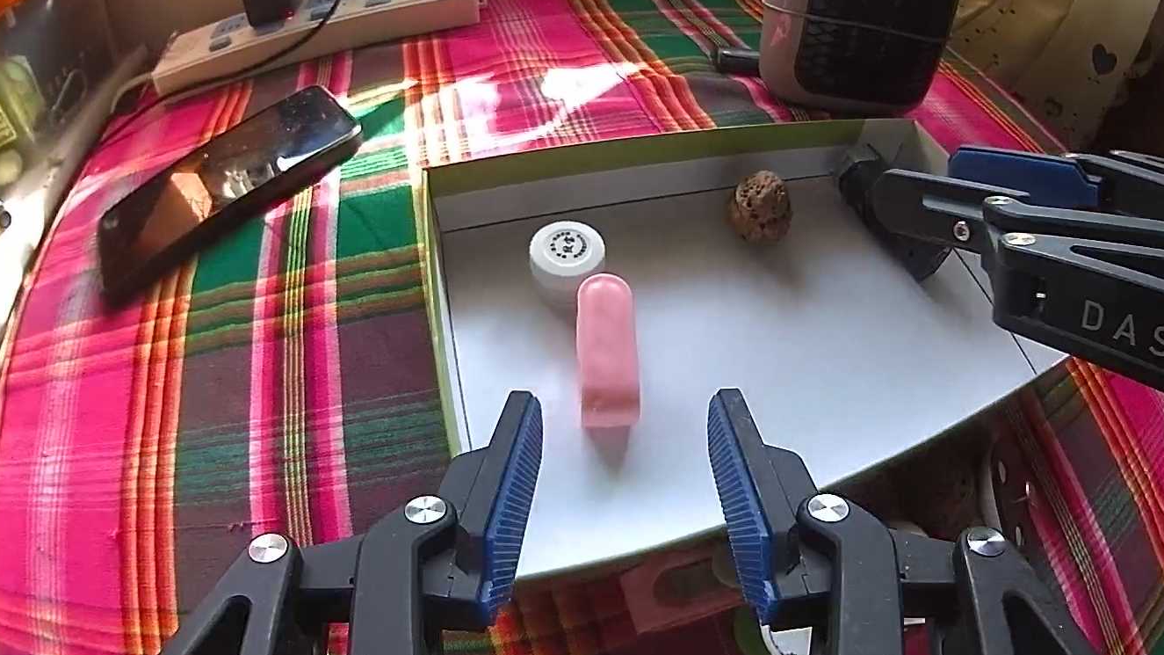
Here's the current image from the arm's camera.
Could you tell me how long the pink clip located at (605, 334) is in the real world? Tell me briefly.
Roughly 0.049m at its longest.
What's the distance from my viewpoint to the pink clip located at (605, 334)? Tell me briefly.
The pink clip located at (605, 334) sits about 0.163m away.
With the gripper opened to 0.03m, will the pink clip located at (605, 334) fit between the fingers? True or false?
true
